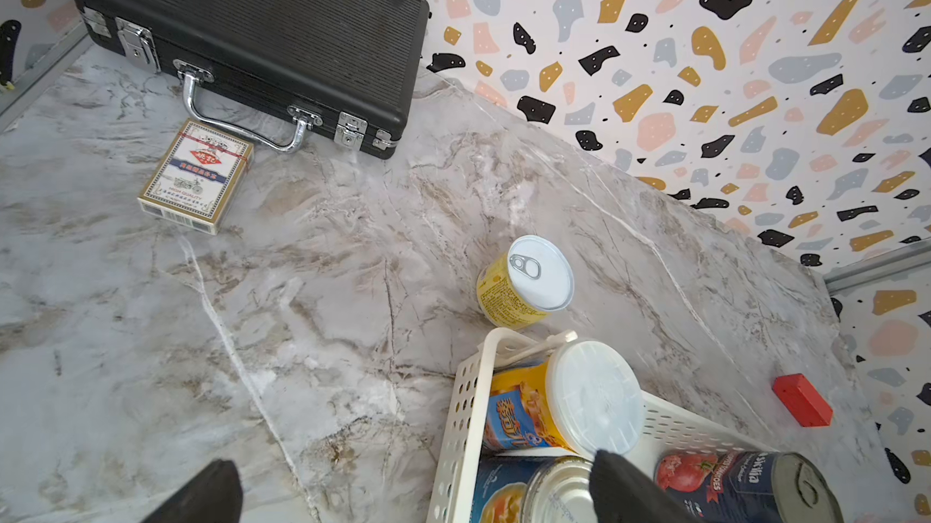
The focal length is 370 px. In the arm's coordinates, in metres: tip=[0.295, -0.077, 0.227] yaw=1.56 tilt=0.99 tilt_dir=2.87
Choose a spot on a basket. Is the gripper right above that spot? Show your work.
Basket: at (674, 428)
Going straight down, the gripper lands at: (311, 470)
Offset right in the picture ≈ 0.316 m
Offset up in the picture ≈ 0.032 m
Picture right, in the arm's axes = (cos(yaw), sin(yaw)) = (cos(1.56), sin(1.56)) = (0.011, 1.000)
Picture up, in the arm's axes = (-sin(yaw), cos(yaw)) = (-1.000, 0.011)
Move = offset right * picture right + offset up * picture up = 0.316 * (0.011, 1.000) + 0.032 * (-1.000, 0.011) = (-0.029, 0.316) m
Target = tip + move = (0.295, -0.077) + (-0.029, 0.316) = (0.266, 0.239) m
Distance to move = sqrt((-0.029)^2 + 0.316^2) = 0.317 m
Lined up (within 0.02 m)? 0.317 >= 0.02, so no
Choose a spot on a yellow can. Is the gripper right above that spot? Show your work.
Yellow can: at (525, 285)
Going straight down, the gripper lands at: (311, 470)
Offset right in the picture ≈ 0.167 m
Offset up in the picture ≈ 0.142 m
Picture right, in the arm's axes = (cos(yaw), sin(yaw)) = (cos(1.56), sin(1.56)) = (0.011, 1.000)
Picture up, in the arm's axes = (-sin(yaw), cos(yaw)) = (-1.000, 0.011)
Move = offset right * picture right + offset up * picture up = 0.167 * (0.011, 1.000) + 0.142 * (-1.000, 0.011) = (-0.140, 0.169) m
Target = tip + move = (0.295, -0.077) + (-0.140, 0.169) = (0.155, 0.092) m
Distance to move = sqrt((-0.140)^2 + 0.169^2) = 0.219 m
Lined up (within 0.02 m)? 0.219 >= 0.02, so no
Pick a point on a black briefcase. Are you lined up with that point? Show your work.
Black briefcase: at (243, 12)
Going straight down, the gripper lands at: (311, 470)
Offset right in the picture ≈ -0.117 m
Offset up in the picture ≈ 0.358 m
Picture right, in the arm's axes = (cos(yaw), sin(yaw)) = (cos(1.56), sin(1.56)) = (0.011, 1.000)
Picture up, in the arm's axes = (-sin(yaw), cos(yaw)) = (-1.000, 0.011)
Move = offset right * picture right + offset up * picture up = -0.117 * (0.011, 1.000) + 0.358 * (-1.000, 0.011) = (-0.359, -0.113) m
Target = tip + move = (0.295, -0.077) + (-0.359, -0.113) = (-0.064, -0.190) m
Distance to move = sqrt((-0.359)^2 + (-0.113)^2) = 0.376 m
Lined up (within 0.02 m)? 0.376 >= 0.02, so no
